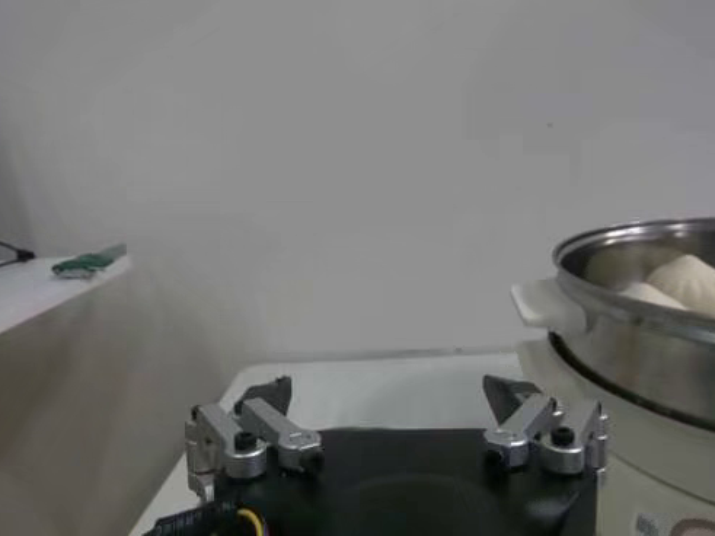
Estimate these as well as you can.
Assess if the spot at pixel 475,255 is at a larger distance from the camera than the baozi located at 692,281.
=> yes
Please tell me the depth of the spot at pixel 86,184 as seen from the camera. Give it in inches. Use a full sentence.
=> From where the picture was taken, the spot at pixel 86,184 is about 29.0 in away.
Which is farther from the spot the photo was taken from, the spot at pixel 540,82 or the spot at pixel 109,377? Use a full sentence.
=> Looking at the spot at pixel 540,82 and the spot at pixel 109,377, the one further back is the spot at pixel 109,377.
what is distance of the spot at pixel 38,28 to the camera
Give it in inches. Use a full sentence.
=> Along the camera's viewing axis, the spot at pixel 38,28 is 26.9 in out.
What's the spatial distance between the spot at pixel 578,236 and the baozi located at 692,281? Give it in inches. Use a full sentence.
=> The spot at pixel 578,236 and the baozi located at 692,281 sit about 4.1 in from each other.
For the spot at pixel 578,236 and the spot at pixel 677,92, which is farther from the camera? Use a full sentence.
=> Of the spot at pixel 578,236 and the spot at pixel 677,92, the camera is farther from the spot at pixel 677,92.
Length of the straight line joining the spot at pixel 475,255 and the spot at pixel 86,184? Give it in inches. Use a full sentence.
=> The segment joining the spot at pixel 475,255 and the spot at pixel 86,184 has a length of 23.6 in.
